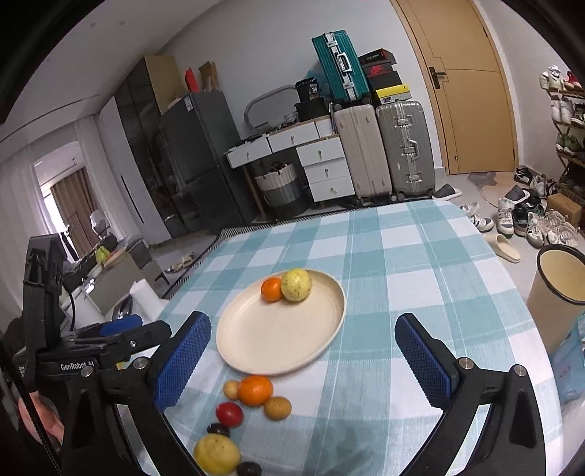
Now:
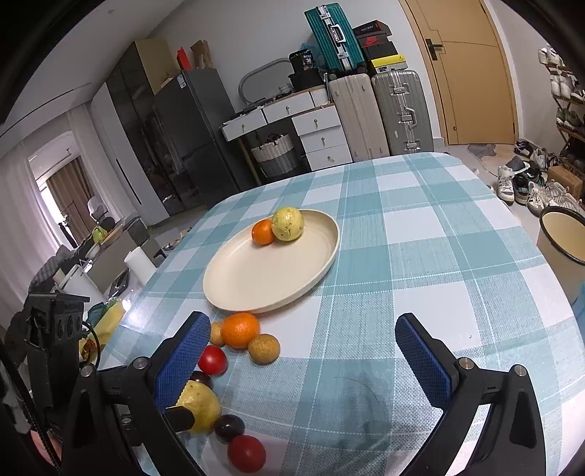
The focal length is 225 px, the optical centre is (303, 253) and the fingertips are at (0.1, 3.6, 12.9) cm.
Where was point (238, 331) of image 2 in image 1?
[254, 393]
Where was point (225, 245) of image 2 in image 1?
[235, 299]
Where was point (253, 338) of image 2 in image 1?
[268, 400]
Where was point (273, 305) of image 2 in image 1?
[285, 370]
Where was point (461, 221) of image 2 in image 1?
[459, 286]
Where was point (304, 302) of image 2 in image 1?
[311, 366]
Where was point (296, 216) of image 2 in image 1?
[304, 280]
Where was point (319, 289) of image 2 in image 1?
[325, 354]
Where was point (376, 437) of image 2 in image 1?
out of view
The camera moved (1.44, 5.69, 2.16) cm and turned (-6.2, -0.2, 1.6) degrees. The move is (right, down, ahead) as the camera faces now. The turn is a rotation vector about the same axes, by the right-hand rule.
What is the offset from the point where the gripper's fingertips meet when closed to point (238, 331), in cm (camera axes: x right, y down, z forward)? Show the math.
In image 1: (254, 393)
Lens distortion: too large to triangulate
Estimated depth ≈ 20.6 cm
Right of the camera ≈ -6.4 cm
Down from the camera ≈ 7.7 cm
Offset = (right, down, depth) − fingertips = (-6.4, 7.7, 20.6) − (0.1, 3.6, 12.9) = (-6.5, 4.1, 7.7) cm
Is that point where the fingertips would close? no
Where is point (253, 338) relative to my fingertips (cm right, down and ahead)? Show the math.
In image 1: (268, 400)
Lens distortion: too large to triangulate
Estimated depth ≈ 20.4 cm
Right of the camera ≈ -4.8 cm
Down from the camera ≈ 8.3 cm
Offset = (right, down, depth) − fingertips = (-4.8, 8.3, 20.4) − (0.1, 3.6, 12.9) = (-4.9, 4.7, 7.5) cm
Is that point where the fingertips would close? no
